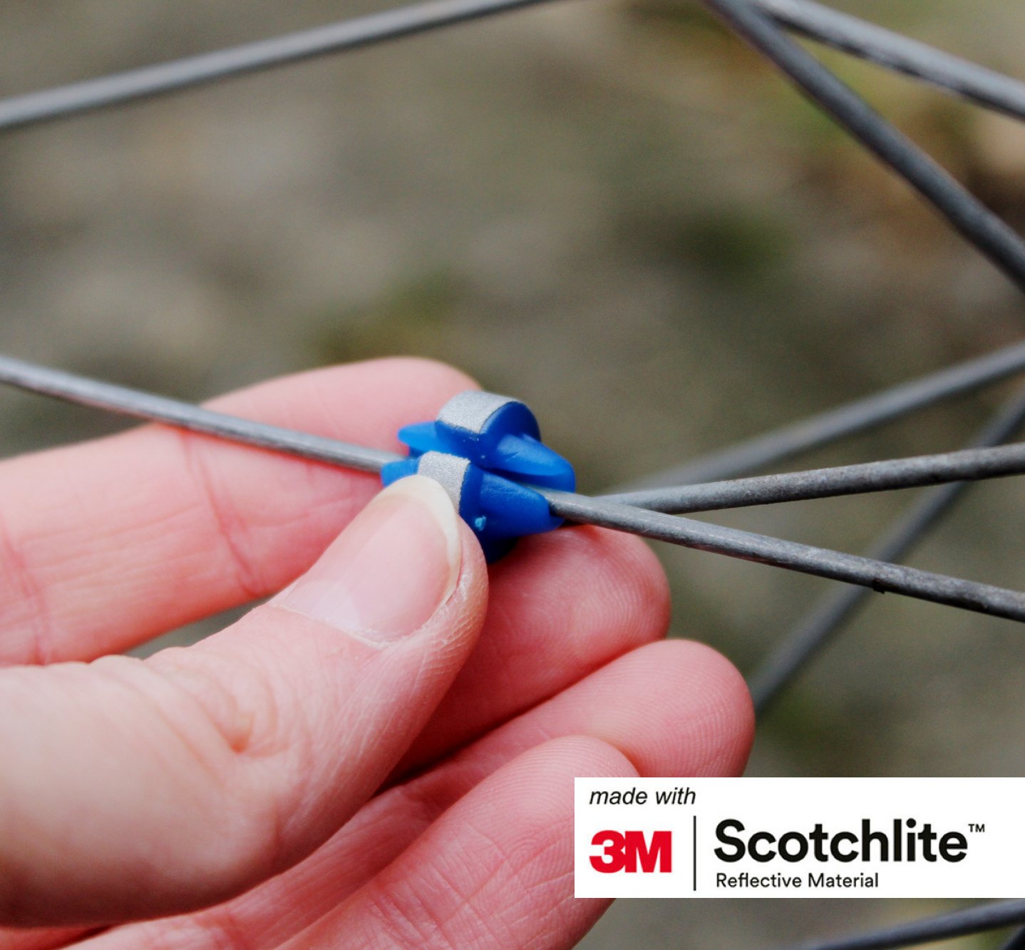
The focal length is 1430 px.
A straight line from the blue plastic clip at (488, 466) to point (158, 787) would be 3.9 cm long.
A straight line from point (185, 759) to point (64, 487) would be 4.9 cm long.
The distance from the camera to the blue plastic clip is 12.4 cm.
Point (64, 487) appears at a camera distance of 14.4 cm.
